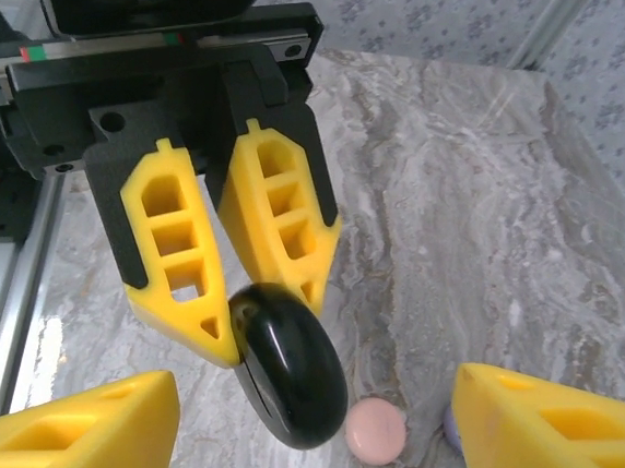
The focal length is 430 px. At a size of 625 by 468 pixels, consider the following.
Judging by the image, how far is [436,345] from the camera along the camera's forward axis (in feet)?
1.341

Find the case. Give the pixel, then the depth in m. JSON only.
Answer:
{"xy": [293, 368], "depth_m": 0.103}

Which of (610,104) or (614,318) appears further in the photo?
(610,104)

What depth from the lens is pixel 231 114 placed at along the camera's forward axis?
0.416 feet

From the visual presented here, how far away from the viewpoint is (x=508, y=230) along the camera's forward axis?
0.511 metres

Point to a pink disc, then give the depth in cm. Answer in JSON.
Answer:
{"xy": [375, 431], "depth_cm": 33.4}

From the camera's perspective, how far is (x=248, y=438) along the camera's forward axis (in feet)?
1.095

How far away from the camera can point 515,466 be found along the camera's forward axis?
0.069m

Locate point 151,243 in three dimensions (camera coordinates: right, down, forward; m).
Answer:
(-0.042, 0.003, 0.111)

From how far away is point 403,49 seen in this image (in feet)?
2.429

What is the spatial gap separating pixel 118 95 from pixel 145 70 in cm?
1.1

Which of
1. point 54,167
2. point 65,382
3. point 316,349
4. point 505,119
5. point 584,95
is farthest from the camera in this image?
point 584,95

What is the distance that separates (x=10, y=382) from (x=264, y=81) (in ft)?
1.080

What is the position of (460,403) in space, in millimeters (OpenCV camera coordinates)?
(32, 36, 91)

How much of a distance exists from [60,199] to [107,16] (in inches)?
14.29

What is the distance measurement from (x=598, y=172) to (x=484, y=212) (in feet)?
0.760

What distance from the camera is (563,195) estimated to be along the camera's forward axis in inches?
22.33

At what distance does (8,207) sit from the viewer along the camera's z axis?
0.385 meters

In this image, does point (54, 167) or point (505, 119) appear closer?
point (54, 167)
